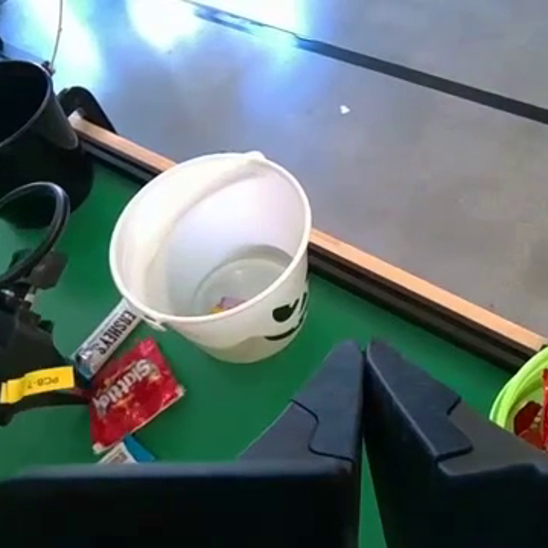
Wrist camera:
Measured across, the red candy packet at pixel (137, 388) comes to 72 mm.
